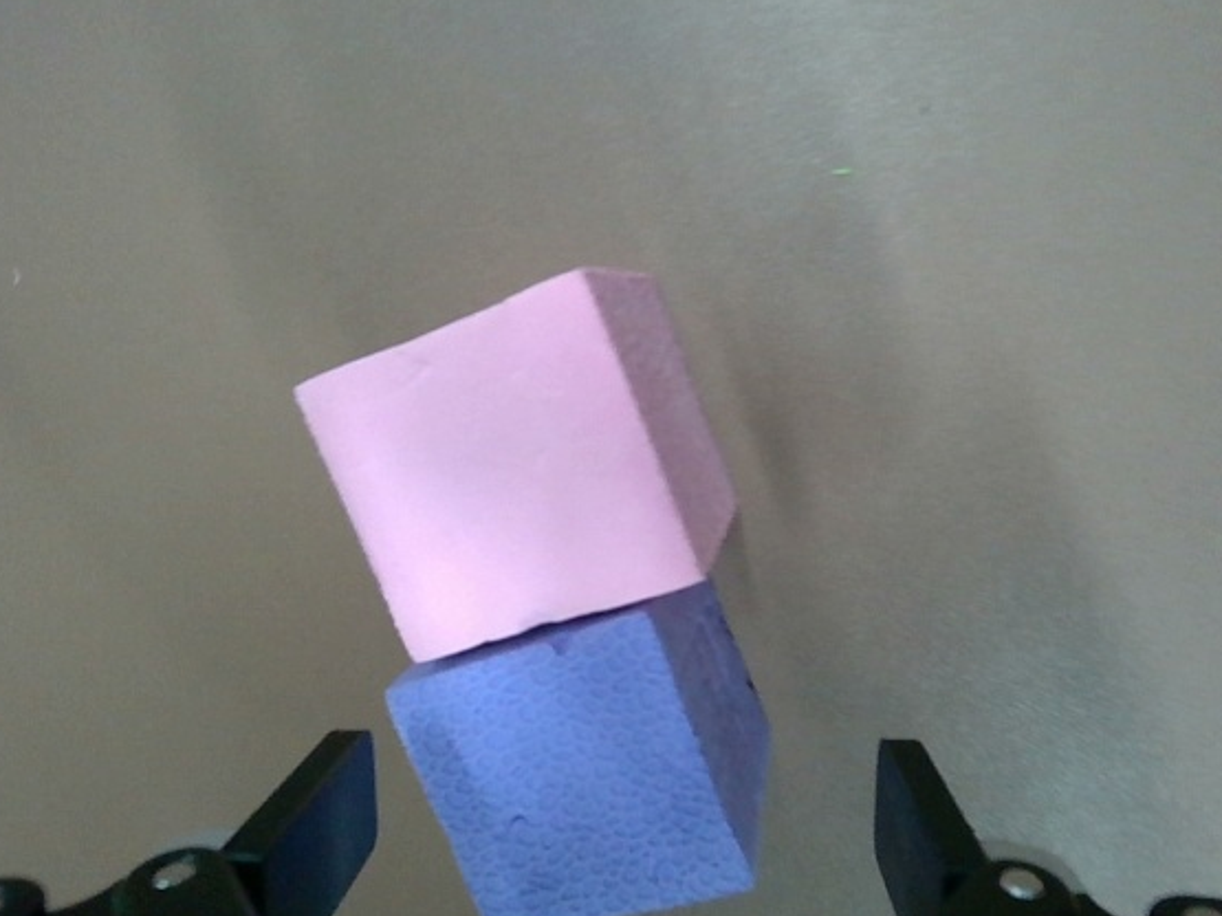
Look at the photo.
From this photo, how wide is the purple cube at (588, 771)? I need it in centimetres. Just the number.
8.2
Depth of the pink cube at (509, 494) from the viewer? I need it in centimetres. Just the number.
15.7
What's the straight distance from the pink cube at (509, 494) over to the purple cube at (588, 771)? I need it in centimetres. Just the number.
5.7
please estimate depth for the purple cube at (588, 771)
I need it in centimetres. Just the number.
16.6
